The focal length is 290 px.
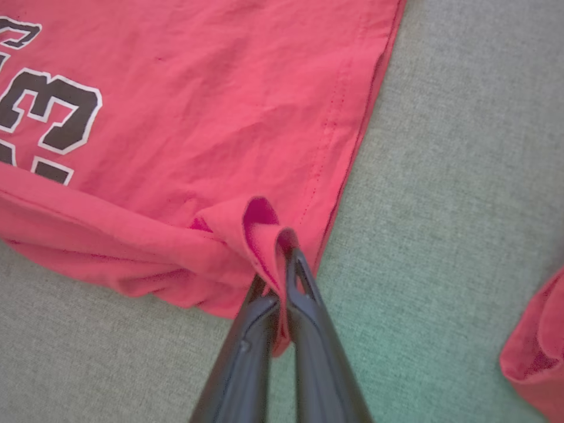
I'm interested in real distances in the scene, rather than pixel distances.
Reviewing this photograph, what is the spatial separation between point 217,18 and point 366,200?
0.131 m

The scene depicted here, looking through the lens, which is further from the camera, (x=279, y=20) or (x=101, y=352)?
(x=279, y=20)

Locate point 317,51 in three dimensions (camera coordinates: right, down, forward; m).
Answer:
(0.019, -0.083, 0.158)

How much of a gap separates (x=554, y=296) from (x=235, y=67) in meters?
0.177

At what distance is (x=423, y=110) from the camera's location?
143 mm

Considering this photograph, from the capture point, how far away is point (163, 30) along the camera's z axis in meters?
0.169

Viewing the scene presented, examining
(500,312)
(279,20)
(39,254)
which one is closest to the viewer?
(500,312)

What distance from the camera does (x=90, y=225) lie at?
116 mm

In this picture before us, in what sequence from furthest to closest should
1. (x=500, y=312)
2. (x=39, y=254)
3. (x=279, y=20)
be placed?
1. (x=279, y=20)
2. (x=39, y=254)
3. (x=500, y=312)

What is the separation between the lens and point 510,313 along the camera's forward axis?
11.6cm

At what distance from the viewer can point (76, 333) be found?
0.140 metres

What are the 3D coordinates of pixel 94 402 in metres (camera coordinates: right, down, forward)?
(-0.093, 0.094, 0.132)

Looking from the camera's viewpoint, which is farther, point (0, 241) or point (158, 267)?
point (0, 241)

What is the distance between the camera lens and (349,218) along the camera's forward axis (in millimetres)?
133

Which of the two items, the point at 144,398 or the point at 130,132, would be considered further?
the point at 130,132

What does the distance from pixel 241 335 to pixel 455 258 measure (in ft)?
0.335

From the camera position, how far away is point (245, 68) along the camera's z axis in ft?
0.519

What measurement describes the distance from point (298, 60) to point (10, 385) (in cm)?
23.4

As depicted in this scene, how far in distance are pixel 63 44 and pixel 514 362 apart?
286mm

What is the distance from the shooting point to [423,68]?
0.491ft

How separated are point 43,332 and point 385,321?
0.172 m

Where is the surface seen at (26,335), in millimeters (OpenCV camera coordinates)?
(-137, 66, 145)

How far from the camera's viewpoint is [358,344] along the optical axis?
120 mm
